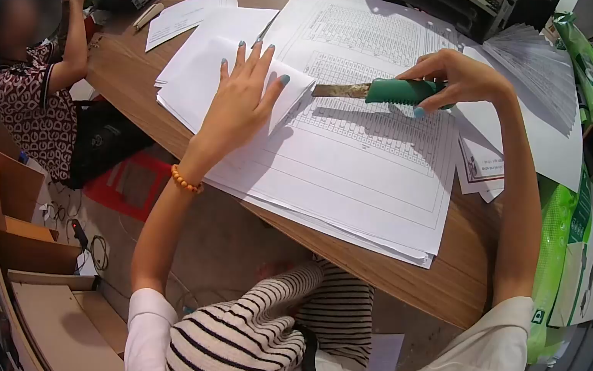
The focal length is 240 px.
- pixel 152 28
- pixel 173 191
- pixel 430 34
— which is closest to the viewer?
pixel 173 191

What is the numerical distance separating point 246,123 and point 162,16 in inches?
18.43

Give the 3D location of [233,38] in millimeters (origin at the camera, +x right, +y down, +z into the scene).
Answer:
(-102, -239, 325)

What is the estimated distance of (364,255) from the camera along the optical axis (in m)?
0.238

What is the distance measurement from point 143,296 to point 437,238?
13.28 inches

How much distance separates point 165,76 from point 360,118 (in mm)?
322

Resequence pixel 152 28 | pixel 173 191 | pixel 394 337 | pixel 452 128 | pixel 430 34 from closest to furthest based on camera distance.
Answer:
pixel 173 191
pixel 452 128
pixel 430 34
pixel 152 28
pixel 394 337

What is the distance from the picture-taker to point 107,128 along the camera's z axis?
1.984 ft

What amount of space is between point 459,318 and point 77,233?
179.3 cm

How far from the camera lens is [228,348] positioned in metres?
0.142

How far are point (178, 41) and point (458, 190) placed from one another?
0.518 metres

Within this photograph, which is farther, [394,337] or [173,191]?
[394,337]

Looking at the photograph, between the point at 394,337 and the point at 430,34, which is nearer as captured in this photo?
the point at 430,34

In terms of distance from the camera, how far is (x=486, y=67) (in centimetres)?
15.7

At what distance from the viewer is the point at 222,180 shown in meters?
0.273

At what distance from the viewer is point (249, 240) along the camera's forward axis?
3.299ft

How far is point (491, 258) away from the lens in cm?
21.2

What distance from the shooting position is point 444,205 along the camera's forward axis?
9.47 inches

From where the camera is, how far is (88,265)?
907 mm

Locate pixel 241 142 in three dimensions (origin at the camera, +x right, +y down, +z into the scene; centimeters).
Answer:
(-5.6, -4.3, 23.4)

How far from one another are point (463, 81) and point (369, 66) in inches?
5.76

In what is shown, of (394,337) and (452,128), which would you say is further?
(394,337)

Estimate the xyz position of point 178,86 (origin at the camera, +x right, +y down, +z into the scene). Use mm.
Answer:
(-183, -153, 313)
